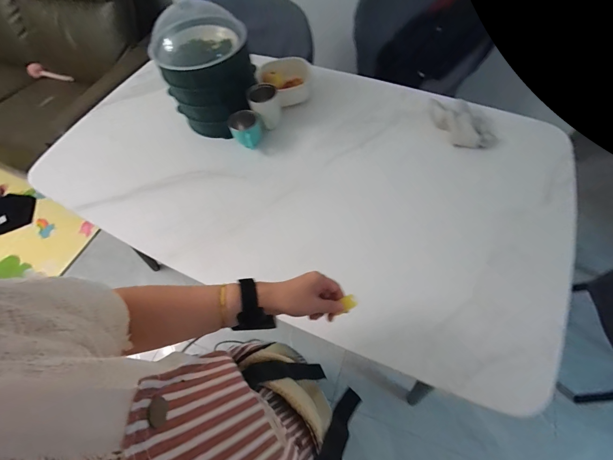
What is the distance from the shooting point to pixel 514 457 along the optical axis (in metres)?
1.020

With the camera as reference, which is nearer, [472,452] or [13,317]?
[13,317]

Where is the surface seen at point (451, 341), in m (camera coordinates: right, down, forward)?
(0.266, 0.204, 0.521)

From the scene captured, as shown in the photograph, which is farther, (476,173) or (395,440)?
(395,440)

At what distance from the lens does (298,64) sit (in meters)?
0.831

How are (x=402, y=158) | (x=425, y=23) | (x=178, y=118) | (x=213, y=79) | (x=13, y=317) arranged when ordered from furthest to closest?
(x=425, y=23), (x=178, y=118), (x=402, y=158), (x=213, y=79), (x=13, y=317)

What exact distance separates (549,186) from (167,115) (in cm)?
105.2

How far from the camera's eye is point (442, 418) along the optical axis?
3.412 ft

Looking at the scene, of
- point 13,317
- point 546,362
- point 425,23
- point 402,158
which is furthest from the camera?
point 425,23

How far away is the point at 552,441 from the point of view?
103.3 cm

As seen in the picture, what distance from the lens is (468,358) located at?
504 mm

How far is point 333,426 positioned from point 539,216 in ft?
1.929

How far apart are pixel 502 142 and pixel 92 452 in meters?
0.874

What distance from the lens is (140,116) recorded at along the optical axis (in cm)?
91.4

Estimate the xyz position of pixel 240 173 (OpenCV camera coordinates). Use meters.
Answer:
(-0.181, -0.154, 0.778)

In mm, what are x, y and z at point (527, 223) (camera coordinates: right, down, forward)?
(468, -13, 603)

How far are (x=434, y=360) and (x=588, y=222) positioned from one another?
5.780 ft

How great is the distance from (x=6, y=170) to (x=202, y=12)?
1.868m

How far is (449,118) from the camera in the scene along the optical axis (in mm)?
735

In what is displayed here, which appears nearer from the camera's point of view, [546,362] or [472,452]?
[546,362]

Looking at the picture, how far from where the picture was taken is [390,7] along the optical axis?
3.485 feet

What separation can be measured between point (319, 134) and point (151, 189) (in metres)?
0.483

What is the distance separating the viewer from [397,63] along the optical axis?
1081 millimetres
